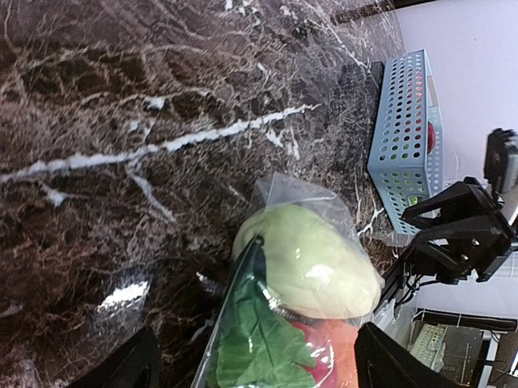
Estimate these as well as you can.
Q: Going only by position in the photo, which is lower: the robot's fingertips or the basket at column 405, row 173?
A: the robot's fingertips
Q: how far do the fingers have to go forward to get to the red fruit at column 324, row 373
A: 0.014 meters
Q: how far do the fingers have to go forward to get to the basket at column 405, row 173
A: 0.228 meters
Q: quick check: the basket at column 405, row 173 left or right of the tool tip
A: right
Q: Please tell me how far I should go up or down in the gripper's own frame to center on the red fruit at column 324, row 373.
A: down by 0.054 meters
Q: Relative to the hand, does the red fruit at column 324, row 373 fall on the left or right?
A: right
